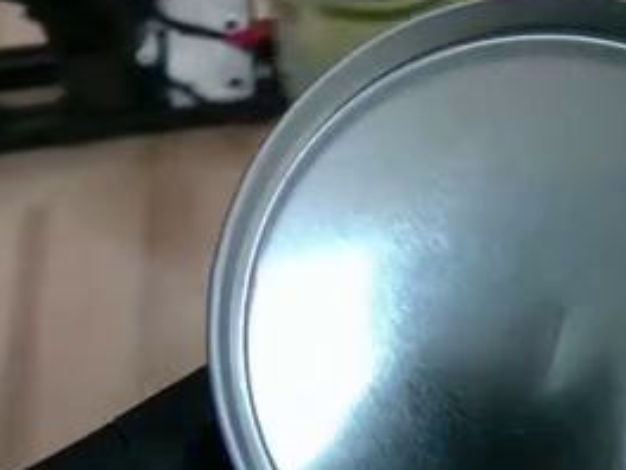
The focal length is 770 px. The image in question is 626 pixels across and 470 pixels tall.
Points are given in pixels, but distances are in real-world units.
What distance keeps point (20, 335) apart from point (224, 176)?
0.464ft

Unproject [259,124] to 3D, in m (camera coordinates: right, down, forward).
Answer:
(-0.031, -0.071, 0.517)

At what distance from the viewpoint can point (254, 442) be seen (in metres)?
0.077

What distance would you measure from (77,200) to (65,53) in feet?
0.280

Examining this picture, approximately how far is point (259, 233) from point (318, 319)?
0.036ft

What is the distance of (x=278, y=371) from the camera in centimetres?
8.0

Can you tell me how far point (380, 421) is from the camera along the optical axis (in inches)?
3.07

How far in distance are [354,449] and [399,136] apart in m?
0.034

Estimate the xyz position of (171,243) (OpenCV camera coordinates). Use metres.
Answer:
(-0.078, 0.005, 0.473)

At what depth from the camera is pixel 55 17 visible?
17.82 inches

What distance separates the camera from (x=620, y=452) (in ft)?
0.241

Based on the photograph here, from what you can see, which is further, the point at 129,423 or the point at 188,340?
the point at 188,340

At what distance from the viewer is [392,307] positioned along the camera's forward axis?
8.2cm

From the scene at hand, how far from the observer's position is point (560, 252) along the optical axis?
0.081 meters

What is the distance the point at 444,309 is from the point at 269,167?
0.024 metres

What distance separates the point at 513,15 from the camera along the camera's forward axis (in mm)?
86

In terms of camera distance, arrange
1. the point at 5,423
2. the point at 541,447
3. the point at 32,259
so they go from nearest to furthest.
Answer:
the point at 541,447
the point at 5,423
the point at 32,259

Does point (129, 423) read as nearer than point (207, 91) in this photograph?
Yes

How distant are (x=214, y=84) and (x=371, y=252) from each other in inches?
17.29

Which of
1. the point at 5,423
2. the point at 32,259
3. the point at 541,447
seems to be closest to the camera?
the point at 541,447

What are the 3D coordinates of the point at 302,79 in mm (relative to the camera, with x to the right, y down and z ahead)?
(-2, -48, 243)

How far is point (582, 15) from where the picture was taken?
8.5 centimetres

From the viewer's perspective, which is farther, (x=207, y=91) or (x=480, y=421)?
(x=207, y=91)
